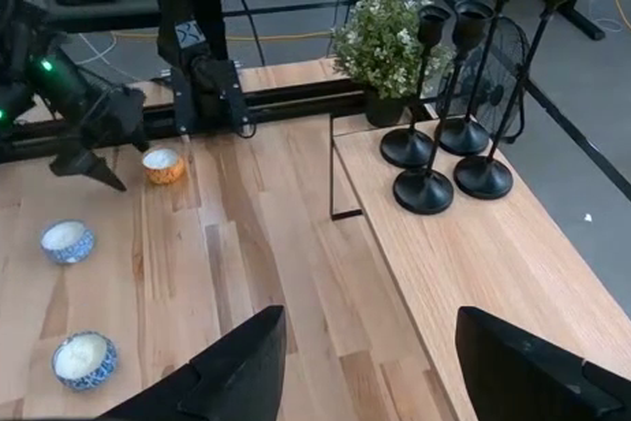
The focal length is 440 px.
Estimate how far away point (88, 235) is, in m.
0.60
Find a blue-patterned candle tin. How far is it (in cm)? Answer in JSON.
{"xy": [90, 339], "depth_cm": 50.0}
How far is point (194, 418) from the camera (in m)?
0.06
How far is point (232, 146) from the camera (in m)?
0.77
